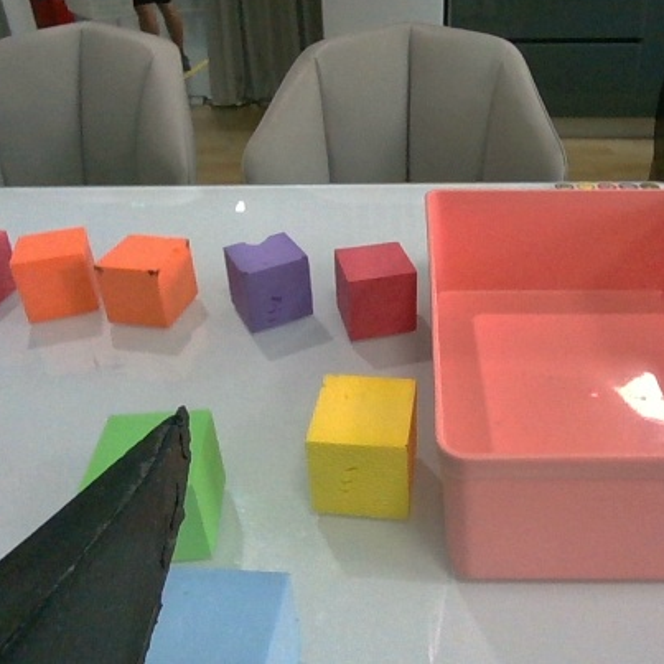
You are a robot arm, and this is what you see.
(1) Tell me the horizontal and vertical moves to align the end effector with the mid-table blue block at (221, 615).
(A) left 7.7 cm, up 19.8 cm
(B) right 7.7 cm, down 19.8 cm
(C) left 7.7 cm, down 19.8 cm
(D) right 7.7 cm, up 19.8 cm
Solution: C
(2) Tell me the horizontal and vertical moves to align the end effector with the yellow cube.
(A) left 1.9 cm, up 19.9 cm
(B) left 1.9 cm, down 19.9 cm
Solution: B
(3) Give the along-axis distance from the fingertip plane to the yellow cube.
(A) 5.1 cm
(B) 21.5 cm
(C) 10.5 cm
Solution: B
(4) Estimate the distance between the camera and the mid-table blue block at (221, 615).
(A) 28.1 cm
(B) 57.6 cm
Solution: A
